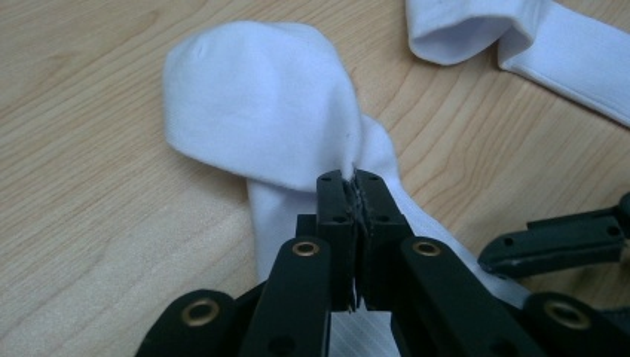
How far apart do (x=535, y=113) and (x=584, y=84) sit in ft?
0.115

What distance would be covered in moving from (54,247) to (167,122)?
0.060 m

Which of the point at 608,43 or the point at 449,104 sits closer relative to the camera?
the point at 449,104

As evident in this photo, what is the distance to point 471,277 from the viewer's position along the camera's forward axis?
59 mm

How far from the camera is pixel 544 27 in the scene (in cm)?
18.7

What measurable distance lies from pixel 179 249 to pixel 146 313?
0.023m

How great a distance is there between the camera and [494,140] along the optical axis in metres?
0.153

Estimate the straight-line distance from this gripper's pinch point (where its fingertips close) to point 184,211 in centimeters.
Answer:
6.1

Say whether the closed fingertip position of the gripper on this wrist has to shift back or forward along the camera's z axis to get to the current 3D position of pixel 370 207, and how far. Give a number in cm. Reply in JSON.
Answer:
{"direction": "back", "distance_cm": 3.4}

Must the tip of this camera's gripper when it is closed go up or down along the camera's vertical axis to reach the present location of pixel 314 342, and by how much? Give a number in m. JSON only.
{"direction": "down", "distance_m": 0.017}

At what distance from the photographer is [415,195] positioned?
13.6cm

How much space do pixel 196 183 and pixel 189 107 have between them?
0.110ft

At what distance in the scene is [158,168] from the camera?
5.12 inches

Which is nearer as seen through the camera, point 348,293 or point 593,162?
point 348,293

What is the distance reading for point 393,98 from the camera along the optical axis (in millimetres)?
158

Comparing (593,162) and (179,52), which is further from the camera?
(593,162)

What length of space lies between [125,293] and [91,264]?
0.056 feet

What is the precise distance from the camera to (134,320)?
0.106m

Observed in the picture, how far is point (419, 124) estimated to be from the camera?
153mm

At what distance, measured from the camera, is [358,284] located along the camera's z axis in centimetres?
7.8

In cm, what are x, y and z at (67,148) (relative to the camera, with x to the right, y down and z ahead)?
(-10.1, -1.3, 13.0)

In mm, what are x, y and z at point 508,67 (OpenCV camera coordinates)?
(104, -60, 172)

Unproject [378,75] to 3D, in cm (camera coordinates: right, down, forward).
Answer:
(3.2, -5.3, 16.4)

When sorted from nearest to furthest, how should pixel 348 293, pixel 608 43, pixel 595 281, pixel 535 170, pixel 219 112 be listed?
1. pixel 348 293
2. pixel 219 112
3. pixel 595 281
4. pixel 535 170
5. pixel 608 43

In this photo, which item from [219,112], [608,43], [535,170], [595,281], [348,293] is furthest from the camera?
[608,43]

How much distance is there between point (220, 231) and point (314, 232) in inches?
2.18

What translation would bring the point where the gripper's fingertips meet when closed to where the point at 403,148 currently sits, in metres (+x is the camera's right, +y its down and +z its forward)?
(0.030, -0.021, 0.033)
